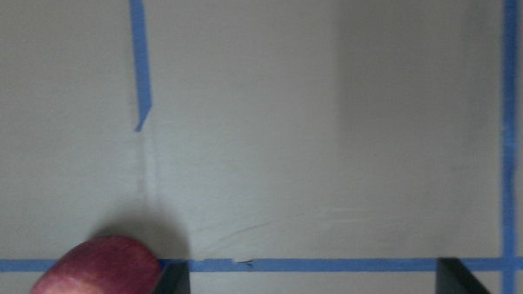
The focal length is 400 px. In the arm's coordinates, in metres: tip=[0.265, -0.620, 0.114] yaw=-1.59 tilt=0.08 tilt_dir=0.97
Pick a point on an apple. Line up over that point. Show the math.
Apple: pixel (105, 279)
Spot straight below the gripper: (310, 197)
Offset right in the image ≈ -0.128 m
Offset up in the image ≈ -0.042 m
Image right, in the arm's axes = (cos(yaw), sin(yaw)) = (cos(-1.59), sin(-1.59)) = (-0.019, -1.000)
Image up, in the arm's axes = (-sin(yaw), cos(yaw)) = (1.000, -0.019)
Move = offset right · image right + offset up · image up = -0.128 · (-0.019, -1.000) + (-0.042) · (1.000, -0.019) = (-0.040, 0.129) m
Target = tip + move = (0.265, -0.620) + (-0.040, 0.129) = (0.225, -0.491) m
Length of the move = √((-0.040)² + 0.129²) = 0.135 m
Lined up before the move (within 0.02 m)? 0.135 ≥ 0.02, so no
